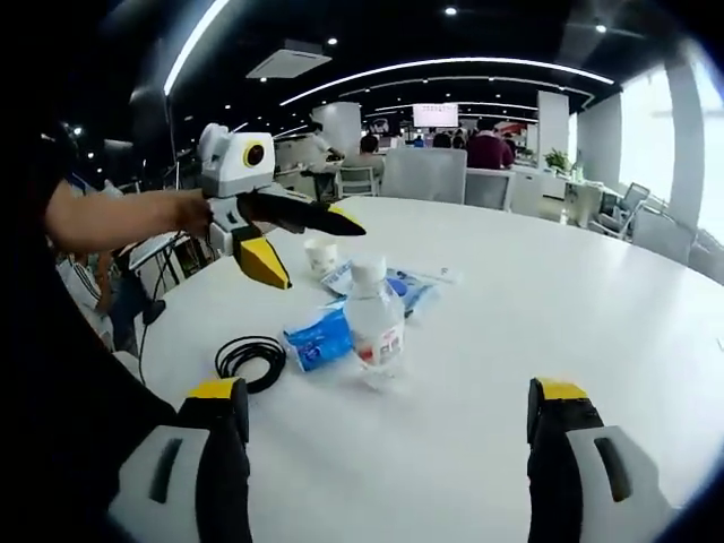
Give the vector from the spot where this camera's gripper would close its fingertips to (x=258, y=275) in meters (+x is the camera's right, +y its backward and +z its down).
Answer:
(-0.095, -0.021, -0.057)

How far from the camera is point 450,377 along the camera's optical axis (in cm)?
29.8

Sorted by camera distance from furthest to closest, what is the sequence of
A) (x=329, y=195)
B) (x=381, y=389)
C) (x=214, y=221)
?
(x=329, y=195)
(x=381, y=389)
(x=214, y=221)

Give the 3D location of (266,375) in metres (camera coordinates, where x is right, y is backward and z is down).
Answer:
(-0.169, -0.302, 0.143)

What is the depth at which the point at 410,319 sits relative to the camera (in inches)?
16.06

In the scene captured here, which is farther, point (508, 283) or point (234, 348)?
point (508, 283)

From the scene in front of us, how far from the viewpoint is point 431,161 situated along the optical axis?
115.5 cm

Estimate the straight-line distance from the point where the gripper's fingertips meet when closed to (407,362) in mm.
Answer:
213

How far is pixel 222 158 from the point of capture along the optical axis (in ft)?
0.529

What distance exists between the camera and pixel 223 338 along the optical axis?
0.380 meters

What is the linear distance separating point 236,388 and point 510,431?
11.37 inches

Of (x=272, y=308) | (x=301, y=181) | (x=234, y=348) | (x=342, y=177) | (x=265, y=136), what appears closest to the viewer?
(x=265, y=136)

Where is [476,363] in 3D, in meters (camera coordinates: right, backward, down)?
(0.138, -0.312, 0.125)

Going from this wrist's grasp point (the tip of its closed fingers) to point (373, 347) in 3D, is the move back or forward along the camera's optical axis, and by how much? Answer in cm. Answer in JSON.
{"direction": "forward", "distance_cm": 10.9}

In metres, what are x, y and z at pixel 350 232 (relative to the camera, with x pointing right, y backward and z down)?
(-0.035, -0.266, -0.051)

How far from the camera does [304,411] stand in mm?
265

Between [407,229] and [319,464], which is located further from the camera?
[407,229]

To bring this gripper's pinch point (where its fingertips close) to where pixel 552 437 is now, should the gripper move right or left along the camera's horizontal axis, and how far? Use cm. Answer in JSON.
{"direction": "right", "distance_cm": 5.6}

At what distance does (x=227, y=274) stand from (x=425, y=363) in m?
0.608

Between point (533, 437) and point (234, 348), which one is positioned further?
point (234, 348)

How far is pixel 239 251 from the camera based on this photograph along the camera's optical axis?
0.150m

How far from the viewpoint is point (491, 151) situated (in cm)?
221.1

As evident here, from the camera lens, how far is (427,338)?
365mm

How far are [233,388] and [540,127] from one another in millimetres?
5957

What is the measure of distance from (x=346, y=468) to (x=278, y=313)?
1.065ft

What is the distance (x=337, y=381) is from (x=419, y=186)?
1.144 m

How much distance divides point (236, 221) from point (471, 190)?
1381mm
